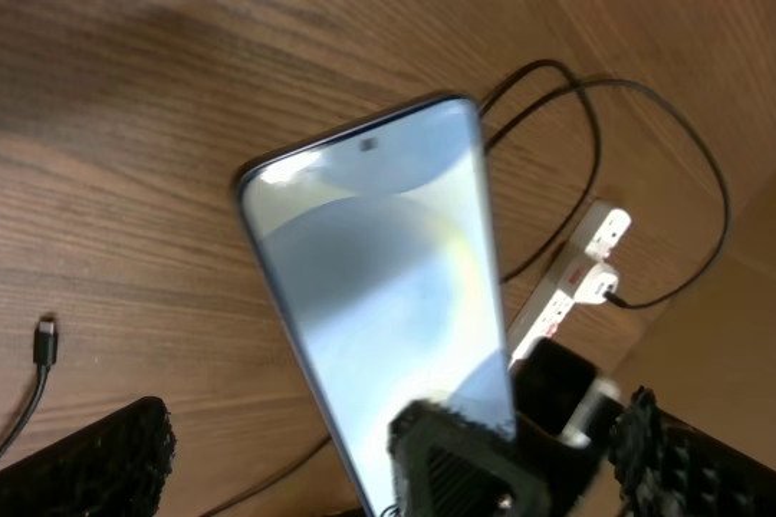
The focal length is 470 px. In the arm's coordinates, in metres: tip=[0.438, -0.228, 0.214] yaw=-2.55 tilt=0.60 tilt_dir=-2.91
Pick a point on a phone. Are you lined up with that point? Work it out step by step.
Phone: pixel (364, 206)
Going straight down, the gripper lands at: (308, 296)
Offset right in the picture ≈ 0.020 m
Offset up in the picture ≈ 0.020 m
Picture right, in the arm's axes = (cos(yaw), sin(yaw)) = (cos(-2.55), sin(-2.55)) = (-0.830, -0.558)
Picture up, in the arm's axes = (-sin(yaw), cos(yaw)) = (0.558, -0.830)
Move = offset right × picture right + offset up × picture up = 0.020 × (-0.830, -0.558) + 0.020 × (0.558, -0.830) = (-0.005, -0.028) m
Target = tip + move = (0.438, -0.228) + (-0.005, -0.028) = (0.433, -0.256) m
Length of the move = √((-0.005)² + (-0.028)²) = 0.028 m
Lined up (within 0.02 m)? 0.028 ≥ 0.02, so no
